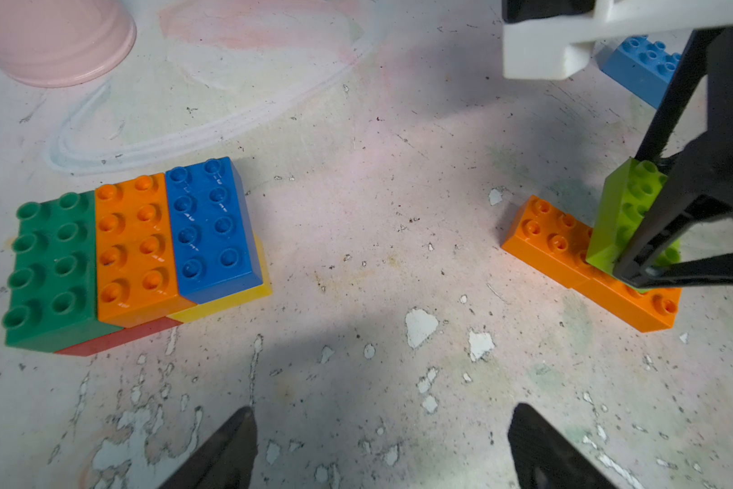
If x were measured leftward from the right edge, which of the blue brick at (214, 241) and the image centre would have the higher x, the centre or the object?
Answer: the object
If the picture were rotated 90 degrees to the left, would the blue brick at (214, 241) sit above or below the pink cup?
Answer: above
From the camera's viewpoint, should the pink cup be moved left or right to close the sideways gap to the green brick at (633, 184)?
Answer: right
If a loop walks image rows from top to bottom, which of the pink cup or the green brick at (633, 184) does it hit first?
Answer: the pink cup
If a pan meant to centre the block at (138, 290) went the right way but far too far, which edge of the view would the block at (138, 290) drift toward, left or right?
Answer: right
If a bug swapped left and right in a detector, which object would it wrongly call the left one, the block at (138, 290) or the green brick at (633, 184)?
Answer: the green brick
